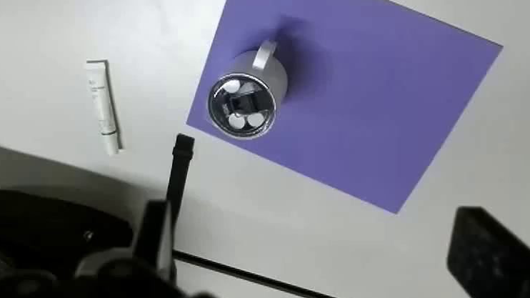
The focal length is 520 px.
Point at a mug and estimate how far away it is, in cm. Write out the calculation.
Position in the image: (248, 91)
Edge pixels: (222, 132), (278, 60)
Apparent size = √((278 - 222)² + (132 - 60)²) = 91 px
Real size ≈ 11.4 cm
Depth = focal length · real size / apparent size = 520 · 11.4 / 91 = 65.1 cm
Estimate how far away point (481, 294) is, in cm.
14.4
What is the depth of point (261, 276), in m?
0.873
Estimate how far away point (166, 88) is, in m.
0.752
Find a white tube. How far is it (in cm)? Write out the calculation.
Position in the image: (96, 66)
Edge pixels: (95, 60), (110, 155)
Apparent size = √((110 - 95)² + (155 - 60)²) = 96 px
Real size ≈ 14.6 cm
Depth = focal length · real size / apparent size = 520 · 14.6 / 96 = 79.1 cm
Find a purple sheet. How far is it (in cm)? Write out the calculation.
Position in the image: (385, 68)
Edge pixels: (215, 36), (450, 130)
Apparent size = √((450 - 215)² + (130 - 36)²) = 253 px
Real size ≈ 32.6 cm
Depth = focal length · real size / apparent size = 520 · 32.6 / 253 = 67.0 cm
